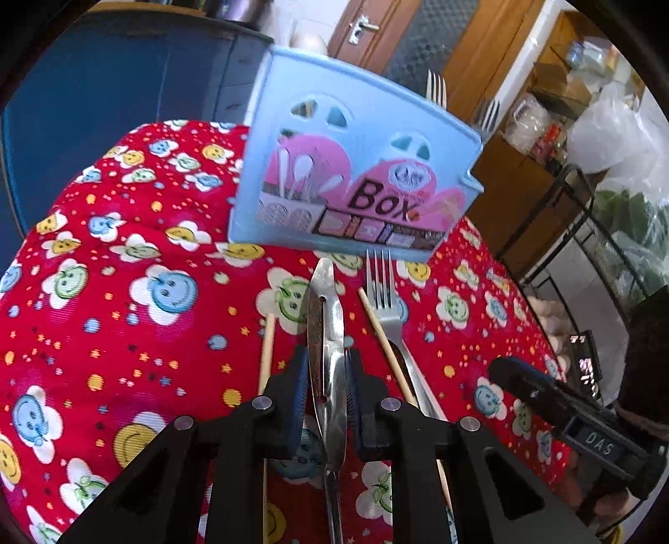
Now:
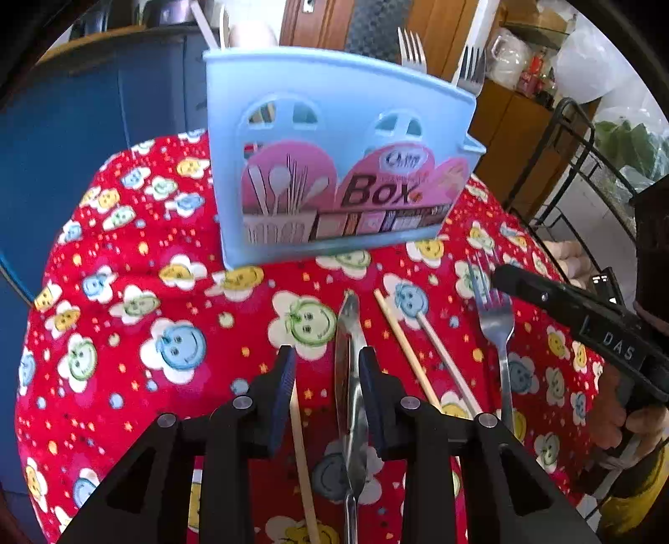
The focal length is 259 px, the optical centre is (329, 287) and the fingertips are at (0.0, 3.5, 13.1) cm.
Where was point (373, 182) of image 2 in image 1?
[379, 191]
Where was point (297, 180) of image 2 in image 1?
[317, 172]
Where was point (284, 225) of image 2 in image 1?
[294, 210]
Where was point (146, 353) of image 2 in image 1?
[137, 288]
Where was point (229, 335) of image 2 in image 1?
[221, 292]
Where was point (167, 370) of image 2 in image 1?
[152, 307]
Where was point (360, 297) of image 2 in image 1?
[346, 290]
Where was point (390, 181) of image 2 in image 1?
[394, 194]
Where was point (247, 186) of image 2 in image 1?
[274, 165]
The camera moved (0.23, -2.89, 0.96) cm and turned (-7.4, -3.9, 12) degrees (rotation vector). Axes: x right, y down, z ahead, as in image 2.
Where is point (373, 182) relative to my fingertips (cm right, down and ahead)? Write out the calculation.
Same point in image 1: (379, 191)
Lens distortion: small
Without the rotation = (379, 191) rotated by (7.4, 3.9, -12) degrees = (375, 138)
Disparity in y = 138 - 182 = -44 px
Pixels from centre = 138 - 287 = -149 px
Depth = (focal length * move down - pixels from centre * move ahead) / disparity = (259 * (-2.89) - (-149) * 0.96) / (-44) = (-748.51 - (-143.04)) / (-44) = -605.47 / (-44) = 13.8 cm
Right of the camera: about 2.5 cm
Down from the camera: about -6.0 cm
Offset = (right, down, depth) - fingertips = (2.5, -6.0, 13.8) - (0.0, 3.5, 13.1) = (2.5, -9.5, 0.7) cm
Between the fingers? no
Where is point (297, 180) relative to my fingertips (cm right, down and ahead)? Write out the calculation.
Same point in image 1: (317, 172)
Lens distortion: small
Without the rotation = (317, 172) rotated by (7.4, 3.9, -12) degrees = (305, 134)
Disparity in y = 134 - 180 = -46 px
Pixels from centre = 134 - 287 = -153 px
Depth = (focal length * move down - pixels from centre * move ahead) / disparity = (259 * (-2.89) - (-153) * 0.96) / (-46) = (-748.51 - (-146.88)) / (-46) = -601.63 / (-46) = 13.1 cm
Right of the camera: about -1.7 cm
Down from the camera: about -5.8 cm
Offset = (right, down, depth) - fingertips = (-1.7, -5.8, 13.1) - (0.0, 3.5, 13.1) = (-1.7, -9.3, 0.0) cm
Between the fingers? no
